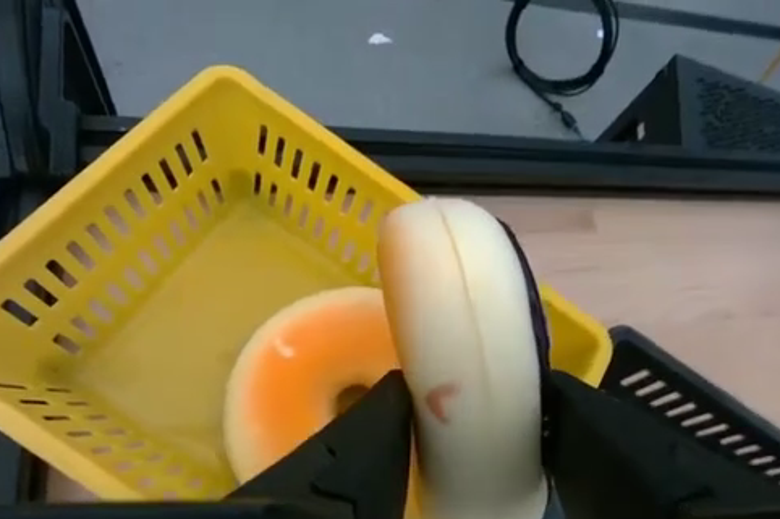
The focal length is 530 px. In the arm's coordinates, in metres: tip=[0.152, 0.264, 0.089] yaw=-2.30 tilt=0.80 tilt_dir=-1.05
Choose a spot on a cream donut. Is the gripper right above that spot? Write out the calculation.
Cream donut: at (462, 380)
Going straight down, the gripper lands at: (475, 388)
Gap right in the picture ≈ -0.009 m
Gap up in the picture ≈ -0.003 m
Picture right, in the arm's axes = (cos(yaw), sin(yaw)) = (cos(-2.30), sin(-2.30)) = (-0.666, -0.746)
Picture up, in the arm's axes = (-sin(yaw), cos(yaw)) = (0.746, -0.666)
Move = gap right · picture right + gap up · picture up = -0.009 · (-0.666, -0.746) + (-0.003) · (0.746, -0.666) = (0.004, 0.009) m
Goal = tip + move = (0.152, 0.264) + (0.004, 0.009) = (0.156, 0.273) m
Distance to move = √(0.004² + 0.009²) = 0.010 m
Lined up (within 0.02 m)? 0.010 < 0.02, so yes
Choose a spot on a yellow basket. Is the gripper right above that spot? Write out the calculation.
Yellow basket: at (97, 324)
Going straight down, the gripper lands at: (475, 388)
Gap right in the picture ≈ -0.097 m
Gap up in the picture ≈ 0.034 m
Picture right, in the arm's axes = (cos(yaw), sin(yaw)) = (cos(-2.30), sin(-2.30)) = (-0.666, -0.746)
Picture up, in the arm's axes = (-sin(yaw), cos(yaw)) = (0.746, -0.666)
Move = gap right · picture right + gap up · picture up = -0.097 · (-0.666, -0.746) + 0.034 · (0.746, -0.666) = (0.090, 0.050) m
Goal = tip + move = (0.152, 0.264) + (0.090, 0.050) = (0.242, 0.314) m
Distance to move = √(0.090² + 0.050²) = 0.103 m
Lined up (within 0.02 m)? 0.103 ≥ 0.02, so no
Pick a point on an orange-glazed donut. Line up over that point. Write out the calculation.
Orange-glazed donut: at (301, 396)
Going straight down, the gripper lands at: (475, 388)
Gap right in the picture ≈ -0.031 m
Gap up in the picture ≈ 0.010 m
Picture right, in the arm's axes = (cos(yaw), sin(yaw)) = (cos(-2.30), sin(-2.30)) = (-0.666, -0.746)
Picture up, in the arm's axes = (-sin(yaw), cos(yaw)) = (0.746, -0.666)
Move = gap right · picture right + gap up · picture up = -0.031 · (-0.666, -0.746) + 0.010 · (0.746, -0.666) = (0.028, 0.016) m
Goal = tip + move = (0.152, 0.264) + (0.028, 0.016) = (0.180, 0.280) m
Distance to move = √(0.028² + 0.016²) = 0.032 m
Lined up already (within 0.02 m)? 0.032 ≥ 0.02, so no
